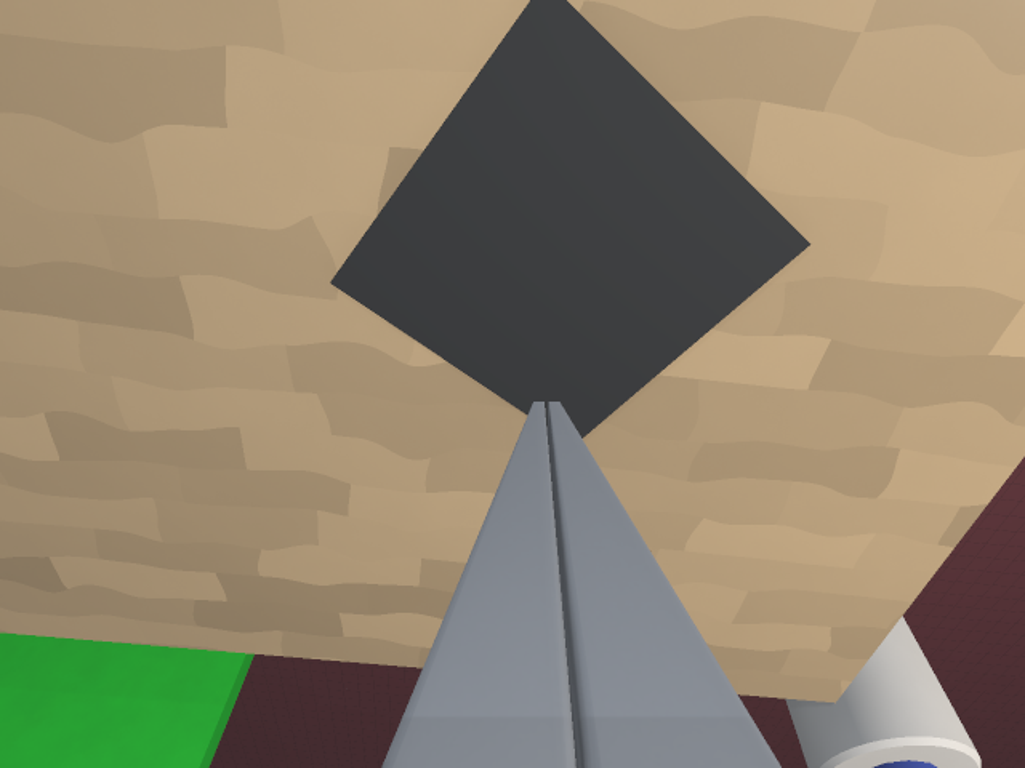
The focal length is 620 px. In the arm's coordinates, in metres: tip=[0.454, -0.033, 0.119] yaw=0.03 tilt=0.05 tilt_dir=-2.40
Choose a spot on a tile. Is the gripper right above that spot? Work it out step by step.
Tile: at (566, 228)
Going straight down, the gripper lands at: (542, 261)
Error right in the picture ≈ 0.007 m
Error up in the picture ≈ 0.011 m
Picture right, in the arm's axes = (cos(yaw), sin(yaw)) = (cos(0.03), sin(0.03)) = (1.000, 0.030)
Picture up, in the arm's axes = (-sin(yaw), cos(yaw)) = (-0.030, 1.000)
Move = error right · picture right + error up · picture up = 0.007 · (1.000, 0.030) + 0.011 · (-0.030, 1.000) = (0.007, 0.011) m
Goal = tip + move = (0.454, -0.033) + (0.007, 0.011) = (0.461, -0.022) m
Length of the move = √(0.007² + 0.011²) = 0.013 m
Lined up (within 0.02 m)? 0.013 < 0.02, so yes
